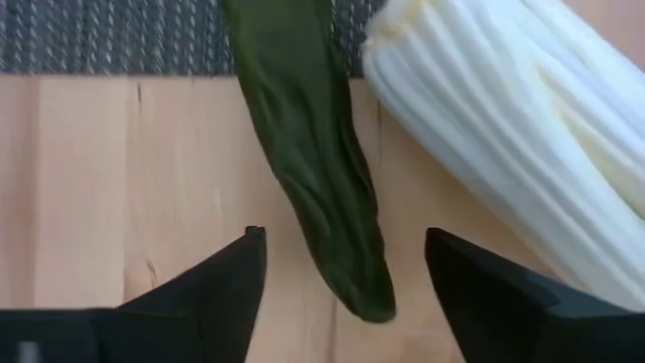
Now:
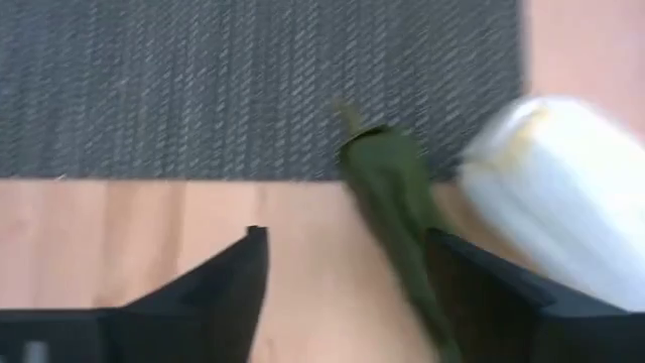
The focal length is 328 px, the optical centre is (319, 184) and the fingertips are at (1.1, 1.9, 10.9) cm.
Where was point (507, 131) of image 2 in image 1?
out of view
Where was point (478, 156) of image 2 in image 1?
[381, 23]
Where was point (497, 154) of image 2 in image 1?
[401, 12]
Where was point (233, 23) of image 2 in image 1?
out of view
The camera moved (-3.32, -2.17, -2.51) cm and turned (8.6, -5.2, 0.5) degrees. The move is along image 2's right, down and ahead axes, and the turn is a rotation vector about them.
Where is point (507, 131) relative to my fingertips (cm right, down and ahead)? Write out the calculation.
Same point in image 1: out of view, so can't triangulate
Estimated depth ~ 11.5 cm
Right of the camera = (x - centre x) * depth / focal length = (507 - 319) * 11.5 / 328 = 6.6 cm
Down from the camera = (y - centre y) * depth / focal length = (131 - 184) * 11.5 / 328 = -1.9 cm
Offset = (right, down, depth) - fingertips = (6.6, -1.9, 11.5) - (1.1, 1.9, 10.9) = (5.5, -3.8, 0.6) cm
Between the fingers? no
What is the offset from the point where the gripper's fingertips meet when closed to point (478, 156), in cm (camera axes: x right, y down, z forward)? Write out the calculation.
Same point in image 1: (381, 23)
Lens distortion: small
Corrected for the turn = (381, 23) rotated by (-8.6, 5.2, -0.5) degrees = (407, 77)
Parallax in y = 77 - 156 = -79 px
Pixels from centre = 77 - 184 = -107 px
Depth = (focal length * move down - pixels from centre * move ahead) / parallax = (328 * (-2.17) - (-107) * (-2.51)) / (-79) = (-711.76 - 268.57) / (-79) = -980.33 / (-79) = 12.4 cm
Right of the camera = (x - centre x) * depth / focal length = (478 - 319) * 12.4 / 328 = 6.0 cm
Down from the camera = (y - centre y) * depth / focal length = (156 - 184) * 12.4 / 328 = -1.1 cm
Offset = (right, down, depth) - fingertips = (6.0, -1.1, 12.4) - (1.1, 1.9, 10.9) = (4.9, -3.0, 1.5) cm
Between the fingers? no
